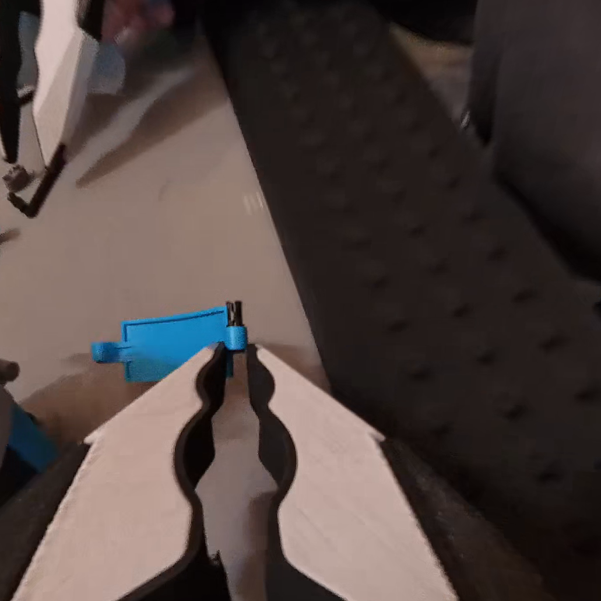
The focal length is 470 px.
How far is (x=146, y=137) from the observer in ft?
0.962

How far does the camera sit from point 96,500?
0.071 metres

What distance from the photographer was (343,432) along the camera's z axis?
9.5 centimetres

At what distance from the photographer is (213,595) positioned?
5.37 inches

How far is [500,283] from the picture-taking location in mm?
192

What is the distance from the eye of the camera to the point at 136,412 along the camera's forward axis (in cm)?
9.6

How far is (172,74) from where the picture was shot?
332 mm

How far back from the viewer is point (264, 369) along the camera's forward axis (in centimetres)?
11.9
